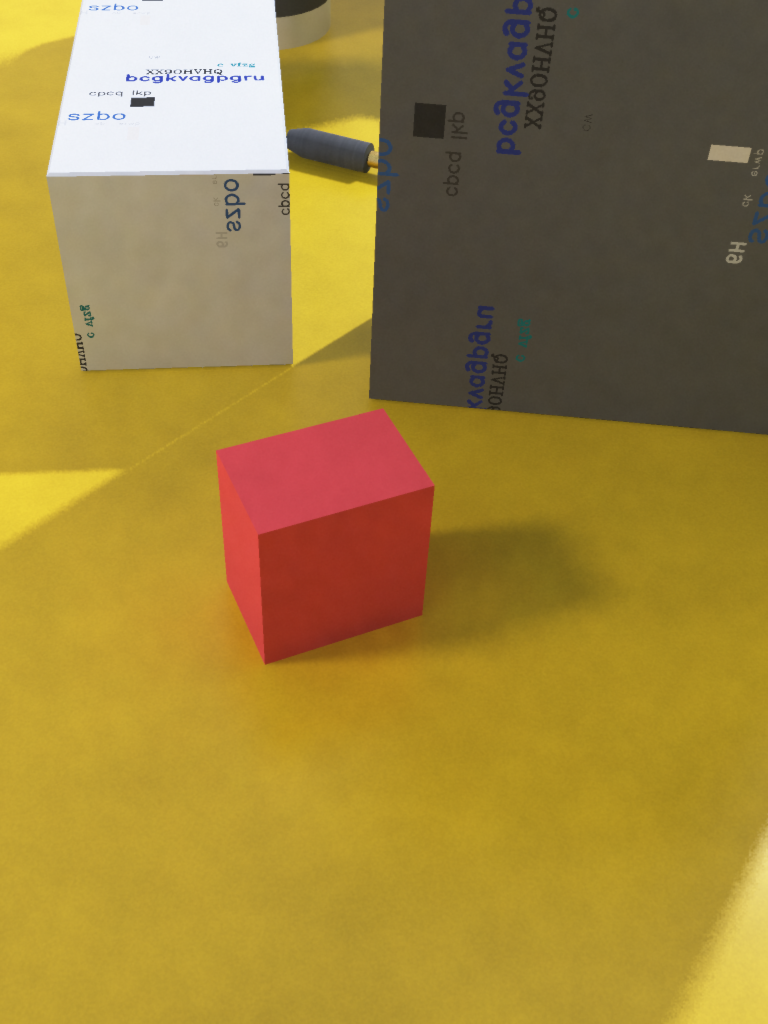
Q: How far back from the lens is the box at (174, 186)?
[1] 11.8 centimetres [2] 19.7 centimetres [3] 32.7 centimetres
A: 3
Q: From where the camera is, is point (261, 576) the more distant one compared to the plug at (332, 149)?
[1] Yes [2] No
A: 2
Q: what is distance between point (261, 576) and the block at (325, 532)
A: 1.8 centimetres
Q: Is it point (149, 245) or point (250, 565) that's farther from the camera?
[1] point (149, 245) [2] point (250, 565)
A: 1
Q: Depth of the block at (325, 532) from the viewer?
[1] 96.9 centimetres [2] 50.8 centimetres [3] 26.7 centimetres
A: 3
